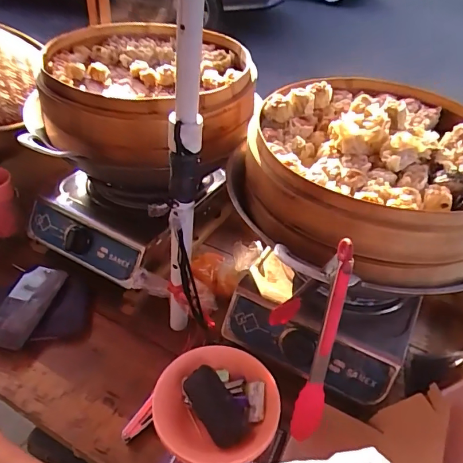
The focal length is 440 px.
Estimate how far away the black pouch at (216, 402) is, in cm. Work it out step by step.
Opposite edges: (195, 369), (242, 440)
Actual span ≈ 12.0 cm
Span in pixels = √((242 - 195)² + (440 - 369)²) = 85 px
Depth = focal length × actual span / span in pixels = 440 × 12.0 / 85 = 62.1 cm
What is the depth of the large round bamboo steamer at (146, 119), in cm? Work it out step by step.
Opposite edges: (39, 98), (254, 98)
Actual span ≈ 40.2 cm
Span in pixels = 254 - 39 = 215 px
Depth = focal length × actual span / span in pixels = 440 × 40.2 / 215 = 82.3 cm
